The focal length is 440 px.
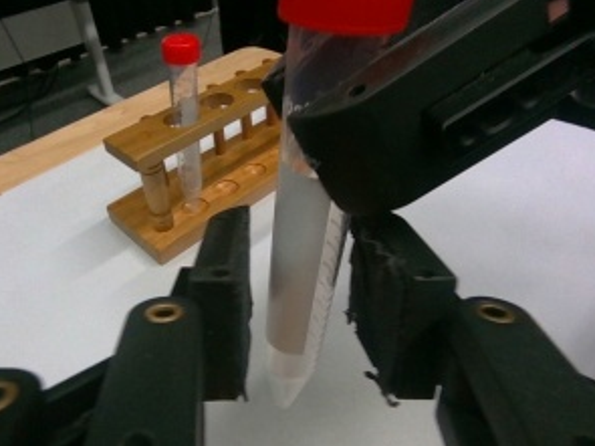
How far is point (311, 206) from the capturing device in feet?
0.315

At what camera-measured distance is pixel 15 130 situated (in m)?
1.606

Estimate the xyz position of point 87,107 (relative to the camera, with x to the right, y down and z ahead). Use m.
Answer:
(-0.864, -0.474, 1.742)

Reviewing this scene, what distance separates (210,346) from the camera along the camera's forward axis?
78 millimetres

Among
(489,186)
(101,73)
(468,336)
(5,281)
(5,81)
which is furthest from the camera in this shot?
(5,81)

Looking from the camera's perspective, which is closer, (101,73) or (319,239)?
(319,239)

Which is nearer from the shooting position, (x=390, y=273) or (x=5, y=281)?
(x=390, y=273)

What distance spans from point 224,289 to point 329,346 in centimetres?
18.7

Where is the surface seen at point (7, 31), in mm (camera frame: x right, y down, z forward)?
(-973, -644, 1393)

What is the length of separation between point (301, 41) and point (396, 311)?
0.157 feet

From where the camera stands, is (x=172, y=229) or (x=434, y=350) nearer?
(x=434, y=350)

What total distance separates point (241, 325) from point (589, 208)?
0.346 meters

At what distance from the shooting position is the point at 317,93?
7.5cm

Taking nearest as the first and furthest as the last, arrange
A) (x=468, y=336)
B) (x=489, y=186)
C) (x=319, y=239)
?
(x=468, y=336) < (x=319, y=239) < (x=489, y=186)

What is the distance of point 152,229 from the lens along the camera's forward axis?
0.971ft

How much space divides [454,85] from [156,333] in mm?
59

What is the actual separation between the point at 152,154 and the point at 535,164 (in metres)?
0.311

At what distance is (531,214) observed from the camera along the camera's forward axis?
0.334 metres

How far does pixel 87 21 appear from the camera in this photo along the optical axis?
1542 millimetres

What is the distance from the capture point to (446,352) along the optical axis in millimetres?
74

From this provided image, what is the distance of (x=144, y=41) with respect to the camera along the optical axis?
88.97 inches

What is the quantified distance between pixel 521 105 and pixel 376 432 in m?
0.188

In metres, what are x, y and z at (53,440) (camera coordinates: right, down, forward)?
(-0.035, 0.032, 0.060)
